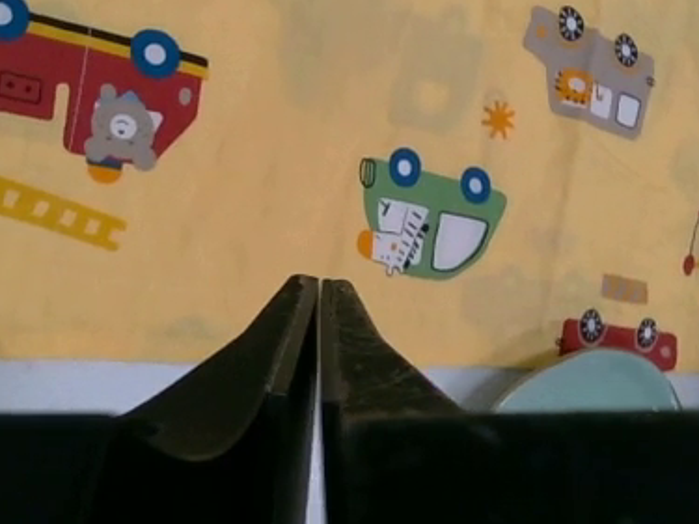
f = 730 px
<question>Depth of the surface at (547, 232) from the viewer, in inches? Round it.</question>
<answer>Estimated at 15 in.</answer>
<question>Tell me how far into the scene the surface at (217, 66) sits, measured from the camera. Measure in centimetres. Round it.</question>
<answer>About 29 cm.</answer>
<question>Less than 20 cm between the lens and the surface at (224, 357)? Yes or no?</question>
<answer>Yes.</answer>
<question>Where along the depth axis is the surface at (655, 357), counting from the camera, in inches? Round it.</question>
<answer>18 in, roughly.</answer>
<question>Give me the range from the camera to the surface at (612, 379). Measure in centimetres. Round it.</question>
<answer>Approximately 42 cm.</answer>
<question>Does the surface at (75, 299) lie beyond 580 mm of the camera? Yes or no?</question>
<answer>No.</answer>
